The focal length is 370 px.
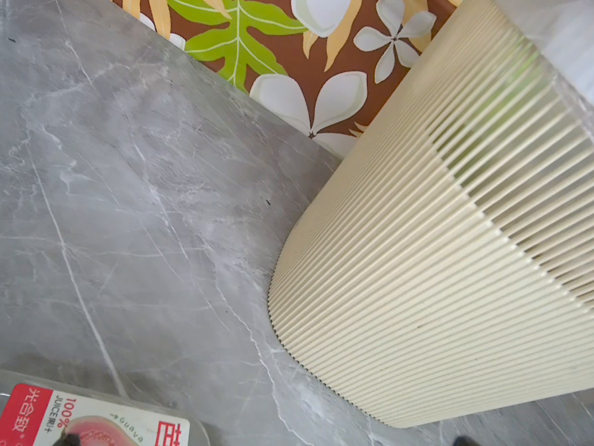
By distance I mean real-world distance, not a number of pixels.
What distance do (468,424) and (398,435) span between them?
117 millimetres

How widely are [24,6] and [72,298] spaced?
0.32 m

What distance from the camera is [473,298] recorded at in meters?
0.23

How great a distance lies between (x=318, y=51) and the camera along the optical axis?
0.53 m

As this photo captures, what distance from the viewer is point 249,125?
49.9 centimetres

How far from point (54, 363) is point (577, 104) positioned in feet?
0.98

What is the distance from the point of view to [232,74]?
1.832 feet

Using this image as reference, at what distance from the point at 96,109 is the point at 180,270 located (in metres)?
0.18

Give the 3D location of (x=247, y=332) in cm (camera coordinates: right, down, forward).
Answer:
(-4.4, 8.9, 31.3)

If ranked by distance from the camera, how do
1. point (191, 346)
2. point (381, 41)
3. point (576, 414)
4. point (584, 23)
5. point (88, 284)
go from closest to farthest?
point (584, 23) → point (88, 284) → point (191, 346) → point (381, 41) → point (576, 414)

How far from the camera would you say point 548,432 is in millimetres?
499

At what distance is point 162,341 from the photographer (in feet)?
0.87

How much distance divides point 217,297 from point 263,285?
0.05 m

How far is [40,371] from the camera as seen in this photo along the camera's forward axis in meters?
0.21

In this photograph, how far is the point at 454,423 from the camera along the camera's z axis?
40.1 cm

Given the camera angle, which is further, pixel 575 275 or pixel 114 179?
pixel 114 179

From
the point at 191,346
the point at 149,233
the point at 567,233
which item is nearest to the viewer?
the point at 567,233

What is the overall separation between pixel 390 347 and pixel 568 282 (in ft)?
0.38

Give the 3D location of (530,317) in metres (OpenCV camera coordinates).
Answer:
(0.130, 0.051, 0.220)

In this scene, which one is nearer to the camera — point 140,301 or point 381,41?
point 140,301

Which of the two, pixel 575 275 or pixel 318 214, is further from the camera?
pixel 318 214

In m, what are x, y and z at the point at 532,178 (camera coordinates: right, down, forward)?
(0.107, -0.018, 0.183)

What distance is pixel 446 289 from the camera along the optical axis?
0.751 ft
